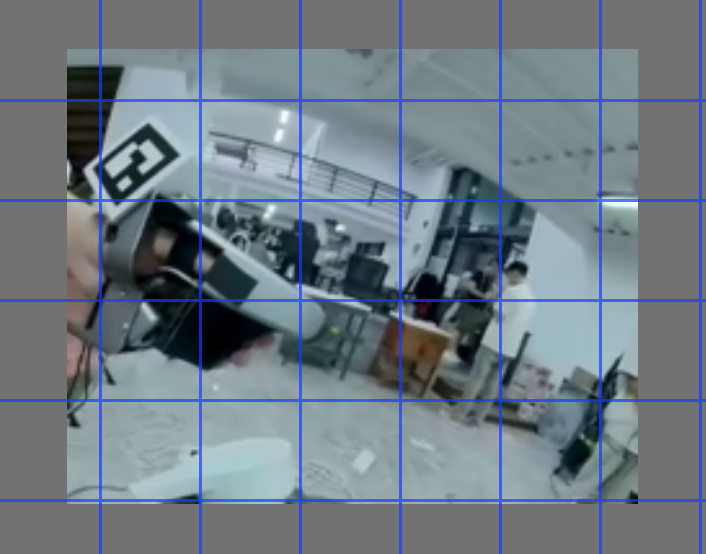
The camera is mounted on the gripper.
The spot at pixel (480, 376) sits 282 cm from the camera.
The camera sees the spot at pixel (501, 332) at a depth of 274 cm.
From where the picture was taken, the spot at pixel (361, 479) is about 149 cm away.
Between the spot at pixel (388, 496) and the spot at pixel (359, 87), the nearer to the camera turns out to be the spot at pixel (388, 496).
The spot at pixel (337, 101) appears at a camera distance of 318 cm.
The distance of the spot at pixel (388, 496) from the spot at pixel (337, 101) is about 354 cm.
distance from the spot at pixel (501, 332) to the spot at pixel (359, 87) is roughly 273 cm
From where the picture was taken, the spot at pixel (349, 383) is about 293 cm away.
